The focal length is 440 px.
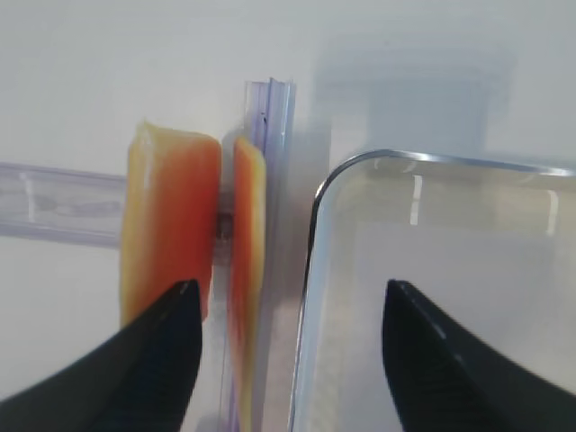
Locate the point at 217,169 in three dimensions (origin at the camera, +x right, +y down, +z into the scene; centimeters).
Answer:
(-3.1, -1.1, 19.0)

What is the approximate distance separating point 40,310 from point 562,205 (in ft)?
0.834

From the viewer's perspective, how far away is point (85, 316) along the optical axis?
0.222 metres

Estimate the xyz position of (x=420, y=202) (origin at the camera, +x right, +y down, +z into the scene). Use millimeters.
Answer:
(61, 3, 204)

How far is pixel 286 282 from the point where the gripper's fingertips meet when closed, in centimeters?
9.3

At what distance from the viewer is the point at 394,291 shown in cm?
10.8

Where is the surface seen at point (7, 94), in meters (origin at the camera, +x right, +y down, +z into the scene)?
(-0.131, -0.048, 0.207)

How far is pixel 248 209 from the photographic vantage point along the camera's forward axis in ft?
0.402

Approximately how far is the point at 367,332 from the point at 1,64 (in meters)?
0.214

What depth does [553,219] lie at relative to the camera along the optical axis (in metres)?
0.201

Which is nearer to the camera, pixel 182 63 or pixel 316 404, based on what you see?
pixel 182 63

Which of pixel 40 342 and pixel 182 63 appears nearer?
pixel 182 63

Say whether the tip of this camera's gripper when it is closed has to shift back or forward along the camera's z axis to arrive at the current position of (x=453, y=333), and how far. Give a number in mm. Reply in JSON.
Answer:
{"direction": "back", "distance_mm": 33}

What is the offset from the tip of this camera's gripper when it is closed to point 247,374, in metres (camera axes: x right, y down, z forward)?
(-0.013, 0.026, 0.014)

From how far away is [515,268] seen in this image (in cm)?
20.5

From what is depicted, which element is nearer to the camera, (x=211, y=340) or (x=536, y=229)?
(x=536, y=229)

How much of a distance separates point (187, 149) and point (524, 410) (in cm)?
11.0

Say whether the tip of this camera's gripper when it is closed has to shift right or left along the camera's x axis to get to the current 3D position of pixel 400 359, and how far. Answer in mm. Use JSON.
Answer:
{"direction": "right", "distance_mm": 25}

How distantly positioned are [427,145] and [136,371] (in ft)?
0.528

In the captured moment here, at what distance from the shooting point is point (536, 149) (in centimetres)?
19.6

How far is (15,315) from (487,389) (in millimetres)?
232

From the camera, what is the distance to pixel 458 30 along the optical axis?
7.51 inches

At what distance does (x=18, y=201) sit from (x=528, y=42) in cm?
24.4

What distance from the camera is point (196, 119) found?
0.667ft

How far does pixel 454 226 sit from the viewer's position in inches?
8.05
